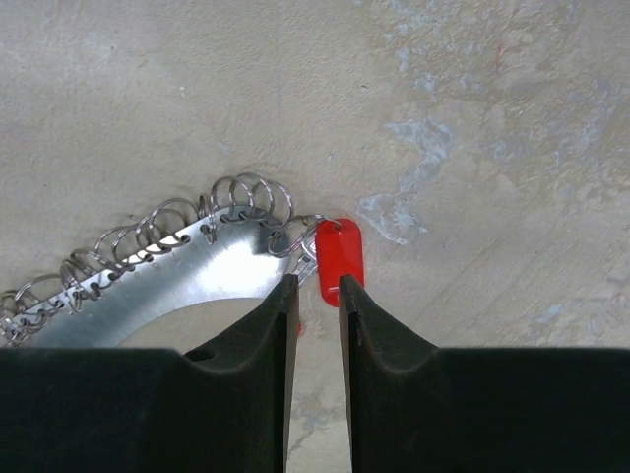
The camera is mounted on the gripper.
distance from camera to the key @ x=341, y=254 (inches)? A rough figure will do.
7 inches
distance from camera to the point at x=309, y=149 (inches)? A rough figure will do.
7 inches
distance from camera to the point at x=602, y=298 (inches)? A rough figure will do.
8 inches
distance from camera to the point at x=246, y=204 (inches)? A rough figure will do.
7 inches
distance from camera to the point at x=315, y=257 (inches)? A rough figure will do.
7 inches
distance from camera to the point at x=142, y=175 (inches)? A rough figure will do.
7 inches
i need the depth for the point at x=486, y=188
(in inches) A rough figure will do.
7 inches
